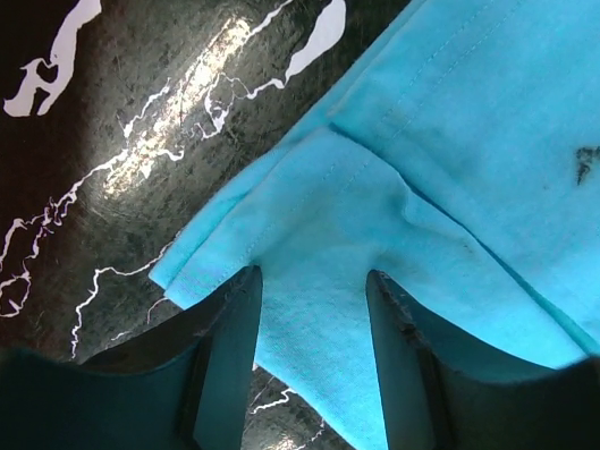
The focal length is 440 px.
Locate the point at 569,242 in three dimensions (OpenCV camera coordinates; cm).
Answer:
(8.6, 0.5, 13.6)

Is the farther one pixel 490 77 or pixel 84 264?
pixel 84 264

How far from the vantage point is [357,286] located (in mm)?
152

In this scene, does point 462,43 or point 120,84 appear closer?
point 462,43

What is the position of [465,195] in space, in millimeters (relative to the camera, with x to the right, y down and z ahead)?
(52, -9, 136)

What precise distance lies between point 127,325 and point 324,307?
79mm

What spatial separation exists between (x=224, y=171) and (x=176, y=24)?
1.83 inches

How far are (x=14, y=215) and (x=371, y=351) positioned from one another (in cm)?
13.9

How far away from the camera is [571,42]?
11.7 cm

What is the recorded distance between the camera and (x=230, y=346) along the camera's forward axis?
4.17 inches

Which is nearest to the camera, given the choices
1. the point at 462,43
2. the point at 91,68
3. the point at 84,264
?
the point at 462,43

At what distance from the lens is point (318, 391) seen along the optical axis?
0.549ft

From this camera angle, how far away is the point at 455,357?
78 millimetres

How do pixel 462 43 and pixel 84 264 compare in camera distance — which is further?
pixel 84 264

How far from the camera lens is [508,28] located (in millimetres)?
118

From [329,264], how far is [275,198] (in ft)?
0.100

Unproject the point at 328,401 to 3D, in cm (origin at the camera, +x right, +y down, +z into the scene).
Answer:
(1.1, 6.8, 16.9)

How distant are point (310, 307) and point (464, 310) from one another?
53mm

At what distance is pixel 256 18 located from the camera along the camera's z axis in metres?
0.130

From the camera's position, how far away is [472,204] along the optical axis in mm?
137

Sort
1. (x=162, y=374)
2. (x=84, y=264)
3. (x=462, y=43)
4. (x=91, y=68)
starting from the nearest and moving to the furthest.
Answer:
(x=162, y=374), (x=462, y=43), (x=91, y=68), (x=84, y=264)

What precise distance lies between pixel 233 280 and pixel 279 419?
8.2cm

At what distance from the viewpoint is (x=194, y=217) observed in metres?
0.153
